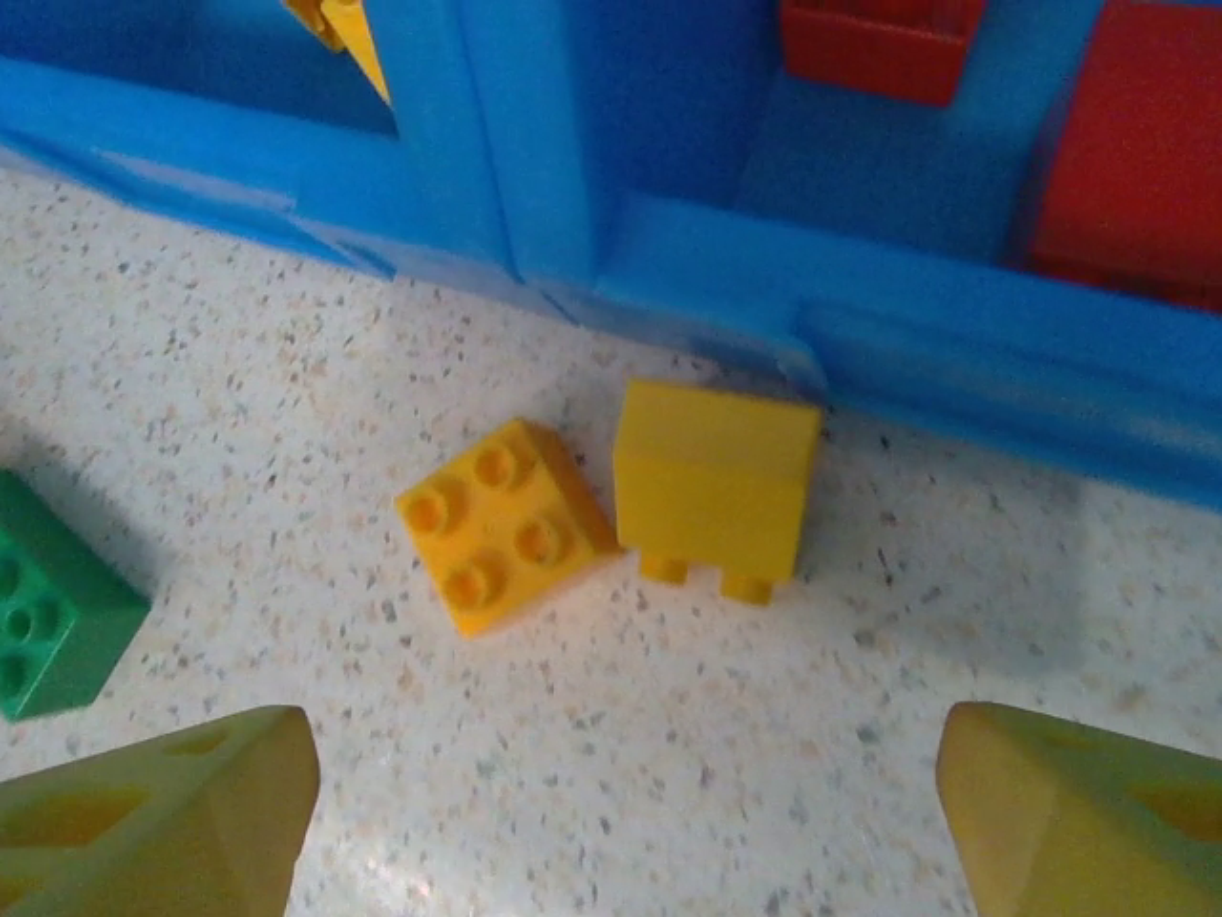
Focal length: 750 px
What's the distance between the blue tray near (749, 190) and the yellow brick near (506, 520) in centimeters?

8.0 cm

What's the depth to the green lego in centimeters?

16.7 cm

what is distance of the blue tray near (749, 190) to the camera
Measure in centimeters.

14.7 cm

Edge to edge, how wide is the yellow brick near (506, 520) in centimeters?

3.4 cm

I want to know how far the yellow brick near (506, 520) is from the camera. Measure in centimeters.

14.0 cm

